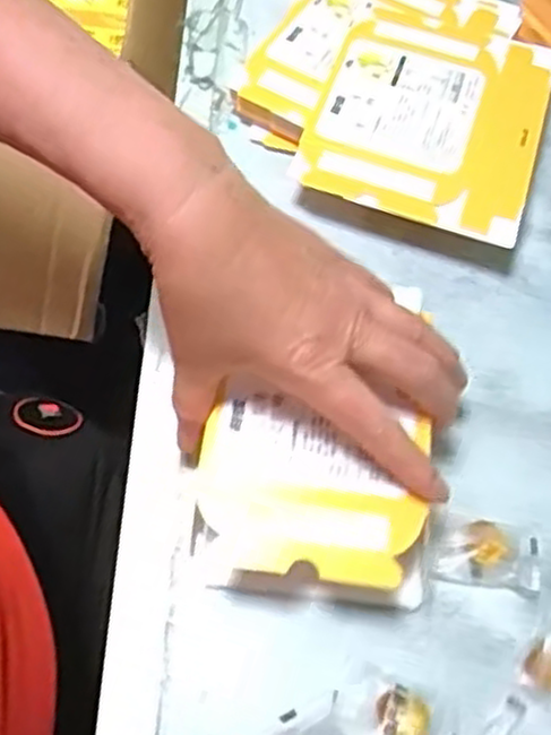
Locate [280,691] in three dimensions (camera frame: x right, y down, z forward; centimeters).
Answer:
(0.2, 14.1, 37.6)

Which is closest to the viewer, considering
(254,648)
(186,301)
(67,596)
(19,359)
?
(186,301)

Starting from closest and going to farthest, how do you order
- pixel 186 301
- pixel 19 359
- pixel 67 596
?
pixel 186 301, pixel 67 596, pixel 19 359

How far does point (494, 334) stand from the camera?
1.541ft

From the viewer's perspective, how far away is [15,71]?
12.42 inches

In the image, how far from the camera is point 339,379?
0.352 meters

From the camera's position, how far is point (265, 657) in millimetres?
383

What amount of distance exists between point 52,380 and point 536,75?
14.61 inches

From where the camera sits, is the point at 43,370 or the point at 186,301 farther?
the point at 43,370

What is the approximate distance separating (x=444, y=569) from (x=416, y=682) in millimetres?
52

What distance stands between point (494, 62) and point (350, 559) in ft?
1.150

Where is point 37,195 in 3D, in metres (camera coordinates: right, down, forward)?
(-0.148, -0.108, 0.498)

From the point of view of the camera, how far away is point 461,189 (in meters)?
0.474

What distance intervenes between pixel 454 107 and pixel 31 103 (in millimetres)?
286

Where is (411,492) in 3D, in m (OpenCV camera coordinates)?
(0.061, 0.055, 0.375)

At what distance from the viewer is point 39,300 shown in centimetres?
51.5

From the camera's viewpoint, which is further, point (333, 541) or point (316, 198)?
point (316, 198)

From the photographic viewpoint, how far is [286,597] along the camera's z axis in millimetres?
394

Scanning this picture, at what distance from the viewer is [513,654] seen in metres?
0.389

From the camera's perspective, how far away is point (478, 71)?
516mm

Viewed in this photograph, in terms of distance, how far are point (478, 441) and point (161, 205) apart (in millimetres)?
219

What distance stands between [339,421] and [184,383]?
0.073m

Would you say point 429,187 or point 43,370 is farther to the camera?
point 43,370
